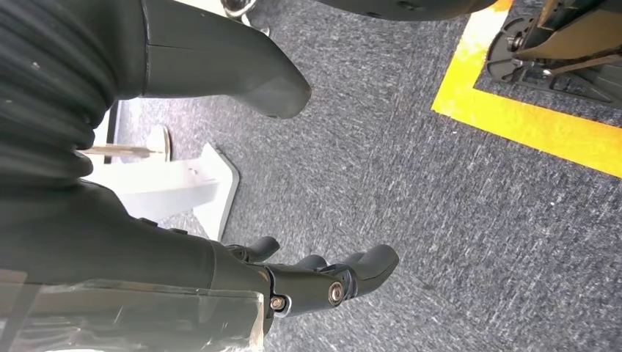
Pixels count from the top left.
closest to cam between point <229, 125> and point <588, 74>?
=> Point <588, 74> is closer to the camera.
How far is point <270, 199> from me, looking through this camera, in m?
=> 1.040 meters, roughly.
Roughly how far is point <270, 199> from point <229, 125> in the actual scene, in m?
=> About 0.413 meters, straight-line.
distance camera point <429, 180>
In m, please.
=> Its depth is about 0.600 meters.
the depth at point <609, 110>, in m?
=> Around 0.404 meters.
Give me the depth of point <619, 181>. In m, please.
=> That's 0.397 meters.
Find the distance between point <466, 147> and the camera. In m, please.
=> 0.544 meters.
